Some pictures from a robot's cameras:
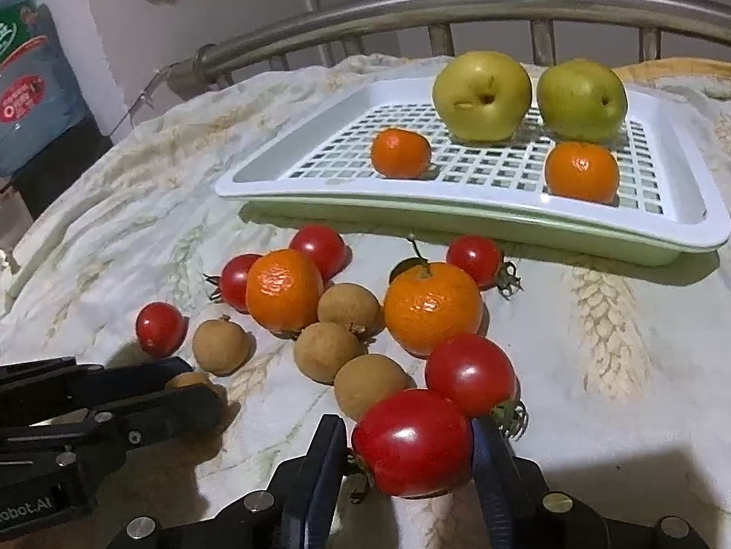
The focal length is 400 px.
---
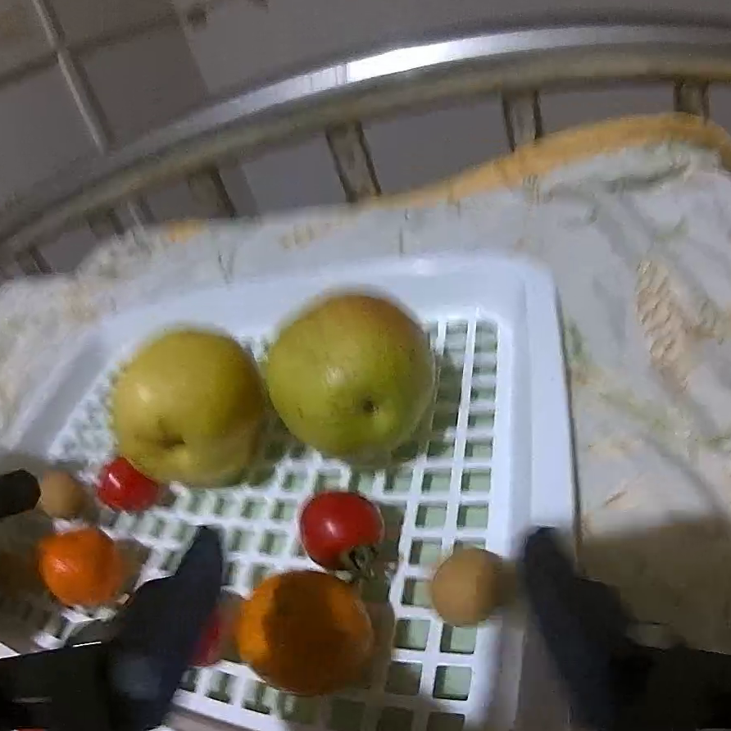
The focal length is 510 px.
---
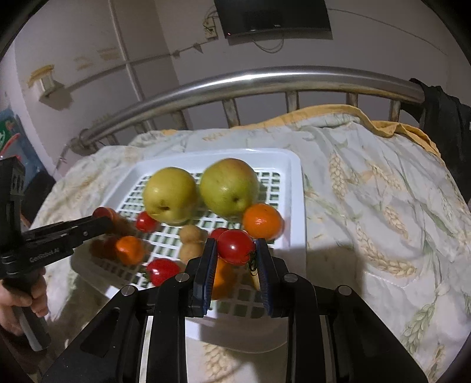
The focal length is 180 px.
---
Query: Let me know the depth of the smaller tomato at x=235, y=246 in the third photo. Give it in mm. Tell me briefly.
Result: Roughly 113 millimeters from the viewpoint.
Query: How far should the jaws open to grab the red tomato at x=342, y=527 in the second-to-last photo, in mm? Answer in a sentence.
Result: It measures about 28 millimeters.
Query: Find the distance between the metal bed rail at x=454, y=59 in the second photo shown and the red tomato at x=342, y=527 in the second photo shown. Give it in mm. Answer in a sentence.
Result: That's roughly 323 millimeters.
